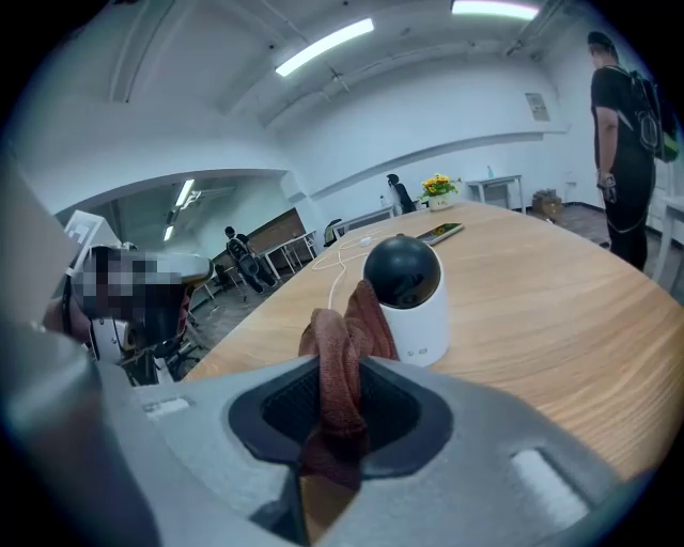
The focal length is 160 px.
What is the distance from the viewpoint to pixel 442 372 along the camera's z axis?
0.376ft

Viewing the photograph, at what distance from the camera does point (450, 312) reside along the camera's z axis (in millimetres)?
170

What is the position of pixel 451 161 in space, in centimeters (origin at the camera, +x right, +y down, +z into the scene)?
(183.7, -195.7, 212.9)

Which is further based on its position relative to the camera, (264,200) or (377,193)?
(264,200)

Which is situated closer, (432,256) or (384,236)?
(432,256)

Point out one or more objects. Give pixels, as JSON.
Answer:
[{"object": "cloth", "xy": [337, 354]}]

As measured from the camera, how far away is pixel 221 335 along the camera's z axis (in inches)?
84.12

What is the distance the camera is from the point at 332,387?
77 millimetres

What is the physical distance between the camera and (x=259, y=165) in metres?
2.20

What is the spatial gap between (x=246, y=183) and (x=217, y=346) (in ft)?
15.22

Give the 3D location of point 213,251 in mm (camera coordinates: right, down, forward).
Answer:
(-5045, -933, 5188)

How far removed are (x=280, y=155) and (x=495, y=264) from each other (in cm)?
370.9

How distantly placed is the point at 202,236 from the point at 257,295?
4.37 m

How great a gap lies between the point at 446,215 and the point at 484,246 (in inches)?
15.81

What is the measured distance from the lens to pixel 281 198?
3421mm

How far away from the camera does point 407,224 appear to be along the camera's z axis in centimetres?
67.2

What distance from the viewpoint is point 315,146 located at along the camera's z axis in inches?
103.15

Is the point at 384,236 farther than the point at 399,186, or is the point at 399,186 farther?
the point at 399,186
